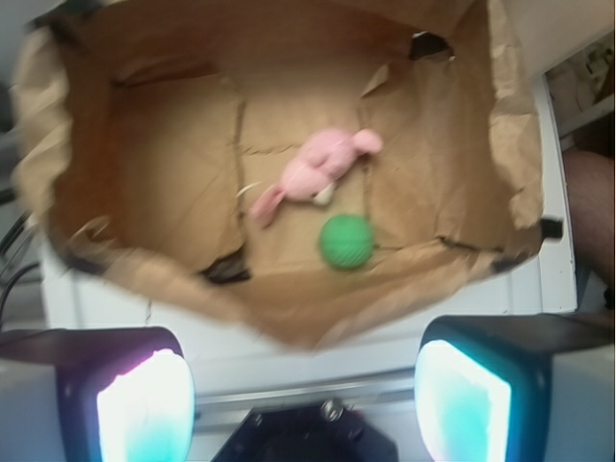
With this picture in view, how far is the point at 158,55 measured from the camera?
0.23 metres

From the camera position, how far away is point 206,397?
24.9cm

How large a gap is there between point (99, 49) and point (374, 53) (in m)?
0.21

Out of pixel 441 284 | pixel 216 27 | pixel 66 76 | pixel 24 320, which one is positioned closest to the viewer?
pixel 441 284

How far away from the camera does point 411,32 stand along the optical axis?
24.3 cm

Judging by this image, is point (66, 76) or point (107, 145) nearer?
point (66, 76)

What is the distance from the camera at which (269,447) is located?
0.22m

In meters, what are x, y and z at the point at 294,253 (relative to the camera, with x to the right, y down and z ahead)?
(0.001, 0.014, 0.252)

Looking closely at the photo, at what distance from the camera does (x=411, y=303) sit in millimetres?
131

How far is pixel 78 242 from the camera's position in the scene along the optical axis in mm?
119

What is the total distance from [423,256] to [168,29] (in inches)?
9.61

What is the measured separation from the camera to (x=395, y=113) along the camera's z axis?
0.840 ft

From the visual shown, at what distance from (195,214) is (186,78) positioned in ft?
0.36

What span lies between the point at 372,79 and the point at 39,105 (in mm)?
215

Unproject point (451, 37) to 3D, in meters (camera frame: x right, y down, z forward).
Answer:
(0.107, -0.134, 0.203)

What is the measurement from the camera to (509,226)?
143mm

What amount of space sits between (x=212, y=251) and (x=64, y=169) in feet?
0.39

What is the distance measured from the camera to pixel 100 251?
0.387 feet

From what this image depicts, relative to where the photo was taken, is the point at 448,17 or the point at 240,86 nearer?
the point at 448,17

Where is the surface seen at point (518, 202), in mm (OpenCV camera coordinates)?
(100, -15, 136)

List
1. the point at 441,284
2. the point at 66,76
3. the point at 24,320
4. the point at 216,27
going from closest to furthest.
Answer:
the point at 441,284 → the point at 66,76 → the point at 216,27 → the point at 24,320

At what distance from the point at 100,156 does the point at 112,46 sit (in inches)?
3.05

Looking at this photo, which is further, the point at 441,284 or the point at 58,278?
the point at 58,278
